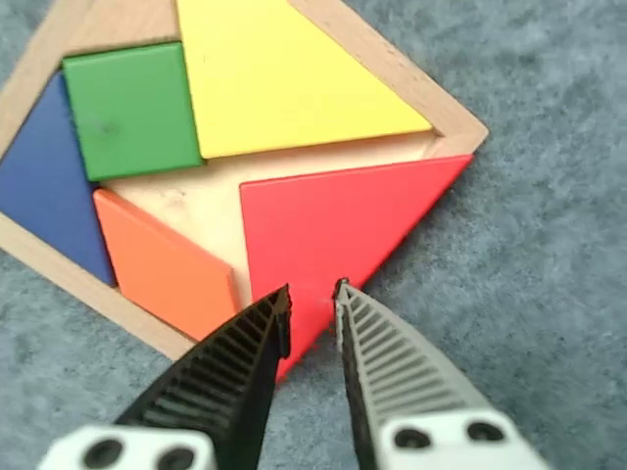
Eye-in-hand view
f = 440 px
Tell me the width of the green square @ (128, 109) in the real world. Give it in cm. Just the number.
3.5
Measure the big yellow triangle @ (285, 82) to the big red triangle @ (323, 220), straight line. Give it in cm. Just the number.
4.1
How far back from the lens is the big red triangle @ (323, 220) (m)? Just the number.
0.131
